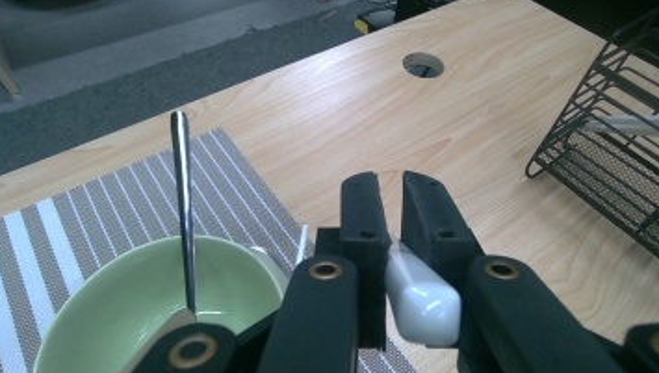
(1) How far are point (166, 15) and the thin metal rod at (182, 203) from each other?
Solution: The distance is about 63.6 inches.
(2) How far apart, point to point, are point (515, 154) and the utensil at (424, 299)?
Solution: That's roughly 14.1 inches.
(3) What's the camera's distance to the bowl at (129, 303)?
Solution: Its depth is about 9.5 inches.
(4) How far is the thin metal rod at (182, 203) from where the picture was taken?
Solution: 9.5 inches or so.
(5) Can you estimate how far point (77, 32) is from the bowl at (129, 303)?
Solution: Just about 64.5 inches.
